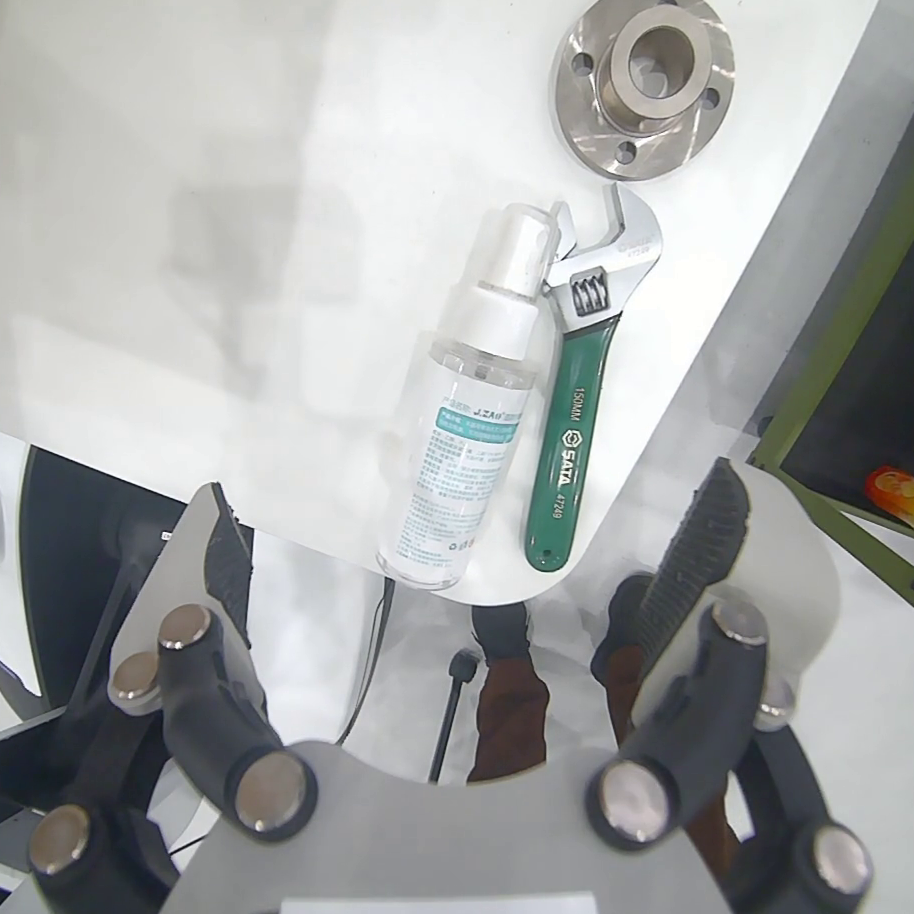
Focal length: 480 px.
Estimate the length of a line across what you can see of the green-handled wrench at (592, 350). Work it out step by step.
True size ≈ 15.1 cm
Endpoints: (566, 562), (613, 185)
Size in the image = √((613 − 566)² + (562 − 185)²) = 380 px
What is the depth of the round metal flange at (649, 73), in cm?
13.8
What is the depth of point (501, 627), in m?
0.92
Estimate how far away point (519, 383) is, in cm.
16.5
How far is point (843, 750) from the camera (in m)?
1.08
